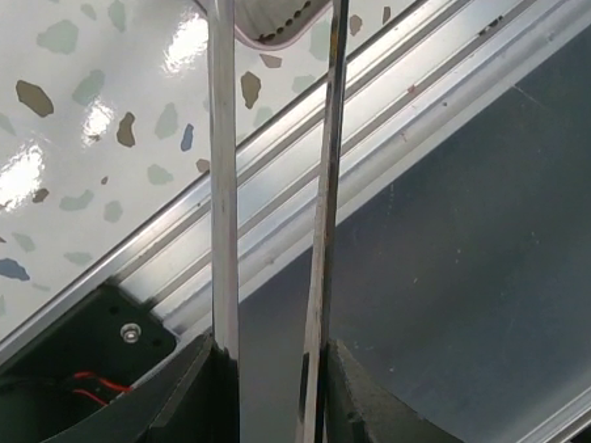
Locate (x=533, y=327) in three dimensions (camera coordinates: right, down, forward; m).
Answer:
(0.234, 0.103, 0.492)

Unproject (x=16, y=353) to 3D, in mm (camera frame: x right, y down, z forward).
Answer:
(-179, 84, 321)

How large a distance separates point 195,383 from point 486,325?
16.50 inches

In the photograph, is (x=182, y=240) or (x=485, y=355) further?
(x=485, y=355)

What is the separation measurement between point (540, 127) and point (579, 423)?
1.467 ft

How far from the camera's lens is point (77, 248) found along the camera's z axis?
1.009 ft

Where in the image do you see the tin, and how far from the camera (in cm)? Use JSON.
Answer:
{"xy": [274, 38], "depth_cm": 26.4}

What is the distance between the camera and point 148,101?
0.937ft

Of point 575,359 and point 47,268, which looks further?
point 575,359

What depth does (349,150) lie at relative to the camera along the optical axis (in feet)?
1.113

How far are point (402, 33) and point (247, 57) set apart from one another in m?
0.099

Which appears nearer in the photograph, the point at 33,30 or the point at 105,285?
the point at 33,30

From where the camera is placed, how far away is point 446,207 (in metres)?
0.386

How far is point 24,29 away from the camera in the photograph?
9.89 inches

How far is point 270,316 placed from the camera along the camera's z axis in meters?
0.376

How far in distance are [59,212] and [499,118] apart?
299 mm

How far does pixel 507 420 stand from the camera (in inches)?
21.94

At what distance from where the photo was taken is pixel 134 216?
1.022 ft
